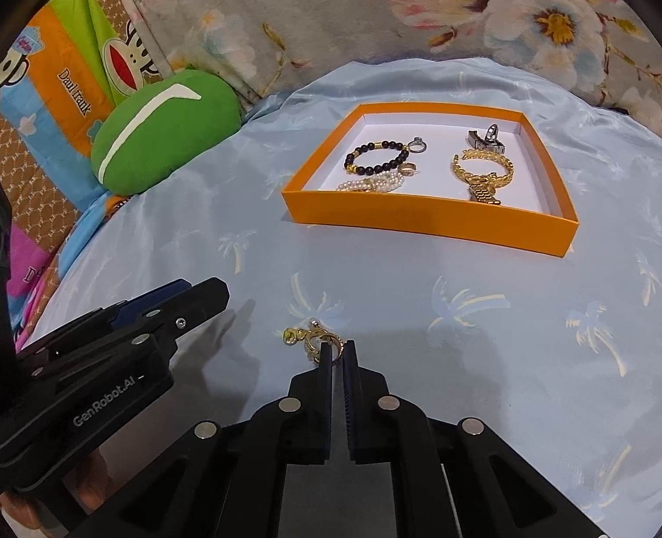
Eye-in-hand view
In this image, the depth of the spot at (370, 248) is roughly 17.5 centimetres.
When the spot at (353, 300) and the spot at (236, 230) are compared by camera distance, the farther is the spot at (236, 230).
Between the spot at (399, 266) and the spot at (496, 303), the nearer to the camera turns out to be the spot at (496, 303).
